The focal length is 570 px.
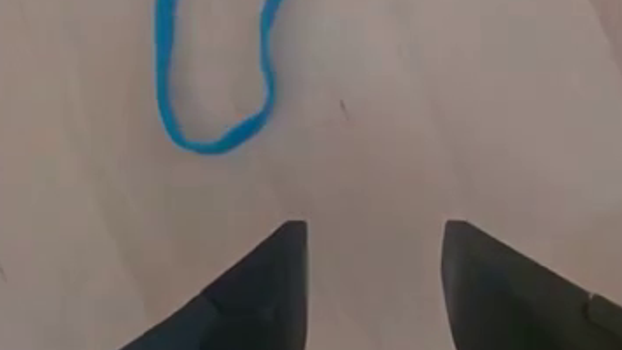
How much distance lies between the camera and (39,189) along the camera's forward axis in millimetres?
155

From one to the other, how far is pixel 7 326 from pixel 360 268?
3.90 inches

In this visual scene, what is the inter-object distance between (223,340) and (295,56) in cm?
9.8

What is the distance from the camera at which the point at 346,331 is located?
0.15 m

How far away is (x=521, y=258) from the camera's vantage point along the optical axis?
88 mm

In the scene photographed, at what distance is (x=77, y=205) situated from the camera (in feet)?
0.51

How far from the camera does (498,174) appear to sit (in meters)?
0.15

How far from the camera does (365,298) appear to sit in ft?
0.50

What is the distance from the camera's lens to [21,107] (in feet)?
0.50

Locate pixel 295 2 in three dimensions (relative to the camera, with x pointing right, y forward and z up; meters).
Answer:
(-0.004, 0.148, 0.045)

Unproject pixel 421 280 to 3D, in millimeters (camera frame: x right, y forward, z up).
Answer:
(29, 151, -28)

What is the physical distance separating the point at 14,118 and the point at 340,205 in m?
0.09

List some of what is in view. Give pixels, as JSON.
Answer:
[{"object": "blue rubber band", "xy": [219, 9]}]

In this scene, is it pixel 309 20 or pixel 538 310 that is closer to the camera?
pixel 538 310

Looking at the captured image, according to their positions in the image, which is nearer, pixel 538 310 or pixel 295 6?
pixel 538 310

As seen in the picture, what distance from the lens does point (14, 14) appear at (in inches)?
5.98
